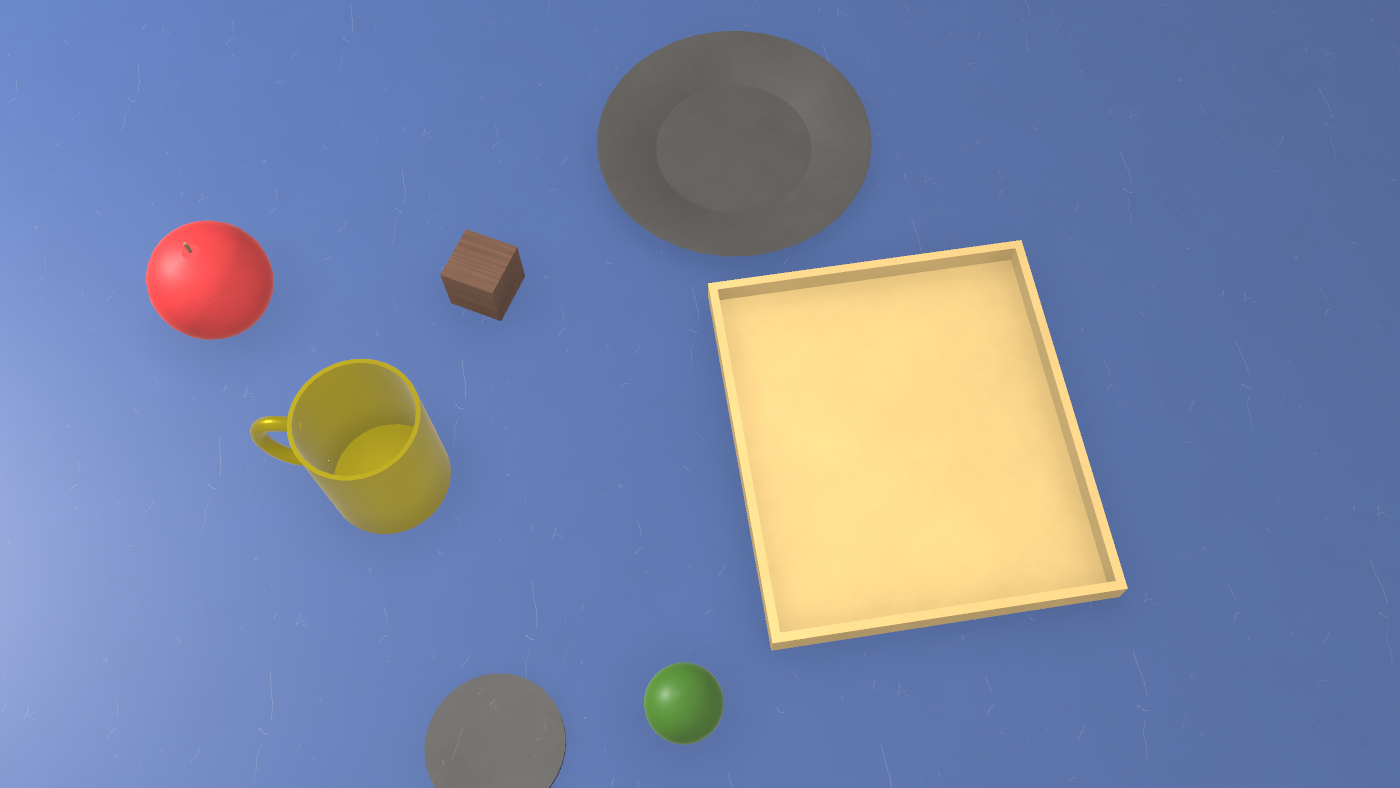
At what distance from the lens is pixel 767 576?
822mm

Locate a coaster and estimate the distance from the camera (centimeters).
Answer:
(495, 736), 79.6 centimeters

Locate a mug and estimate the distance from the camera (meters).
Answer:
(360,438), 0.884 meters

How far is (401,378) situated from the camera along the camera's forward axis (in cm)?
79.7

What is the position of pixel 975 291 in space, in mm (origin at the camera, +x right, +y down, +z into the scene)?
(201, -75, 929)

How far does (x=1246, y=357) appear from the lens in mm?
907

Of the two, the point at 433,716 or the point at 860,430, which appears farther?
the point at 860,430

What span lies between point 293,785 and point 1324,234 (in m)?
0.820

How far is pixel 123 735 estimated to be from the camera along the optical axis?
2.634ft

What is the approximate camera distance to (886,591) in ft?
2.736

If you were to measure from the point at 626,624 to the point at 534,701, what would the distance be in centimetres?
7.6

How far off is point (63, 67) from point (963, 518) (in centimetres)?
79.4

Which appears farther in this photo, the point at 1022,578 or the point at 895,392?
the point at 895,392

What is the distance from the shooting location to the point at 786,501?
0.861m

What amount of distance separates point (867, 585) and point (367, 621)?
328 millimetres

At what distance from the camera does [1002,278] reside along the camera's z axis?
93.3 centimetres

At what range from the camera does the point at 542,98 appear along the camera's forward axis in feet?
3.319

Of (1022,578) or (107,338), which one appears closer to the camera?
(1022,578)

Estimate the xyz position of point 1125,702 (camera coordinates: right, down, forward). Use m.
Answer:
(0.269, 0.195, 0.805)
